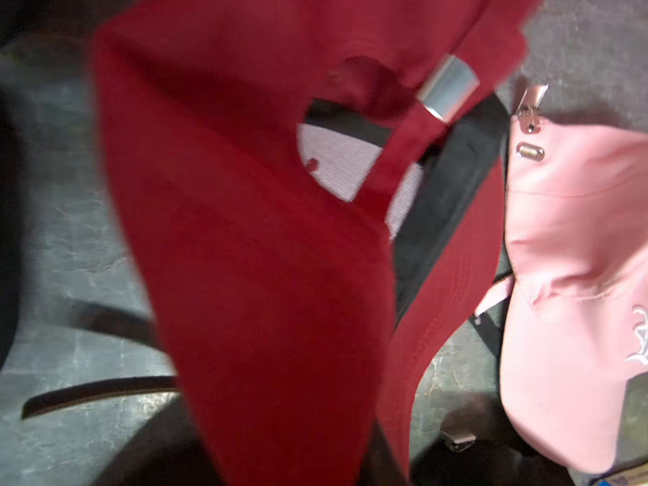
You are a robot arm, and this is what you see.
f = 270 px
Operator: Guess how far the spot at pixel [136, 372] is from the lens.
Robot: 15.8 cm
Operator: Guess how far the spot at pixel [7, 118] is from the lens.
Robot: 13.2 cm
Operator: Guess how far the spot at pixel [64, 315] is from the lens.
Robot: 14.5 cm
